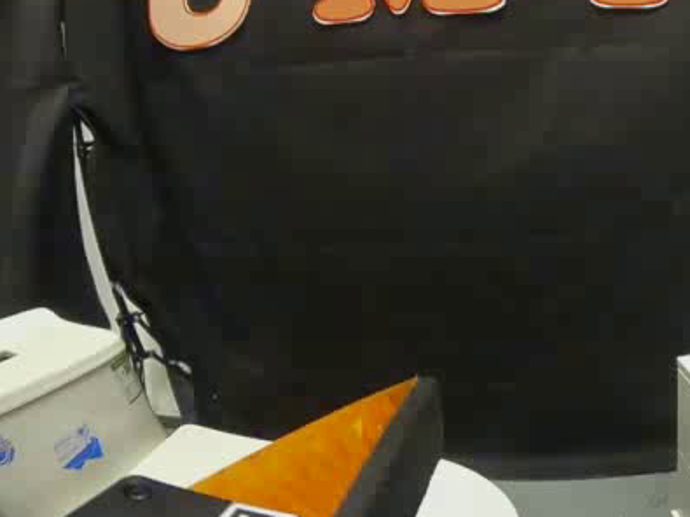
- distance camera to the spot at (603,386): 112 centimetres
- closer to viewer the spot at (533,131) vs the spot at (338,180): the spot at (533,131)
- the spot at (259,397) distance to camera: 149 centimetres
